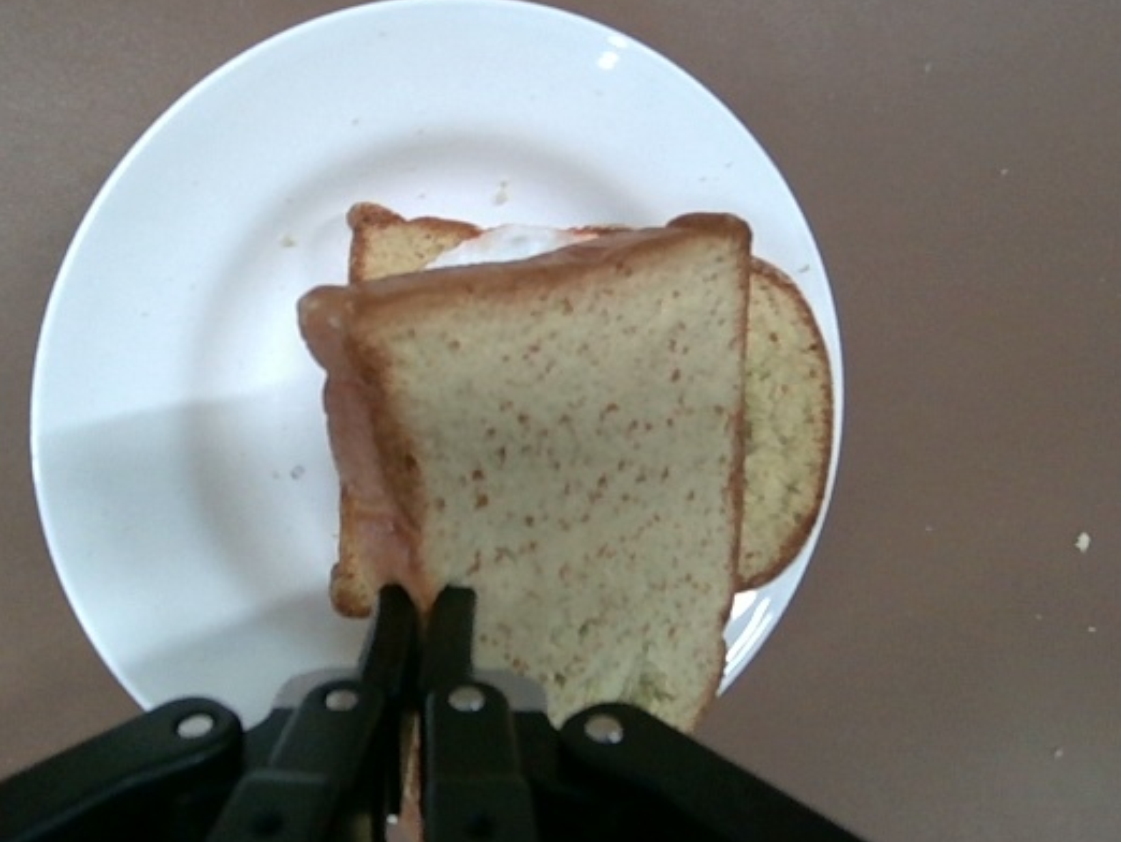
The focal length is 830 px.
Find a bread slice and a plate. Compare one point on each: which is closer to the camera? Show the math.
Bread slice: at (533, 417), depth ~ 17.0 cm
Plate: at (482, 108), depth ~ 23.5 cm
Compare the depths: 17.0 < 23.5
Closer: bread slice
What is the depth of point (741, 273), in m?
0.187
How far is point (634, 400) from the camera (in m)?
0.179
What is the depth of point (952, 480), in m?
0.307
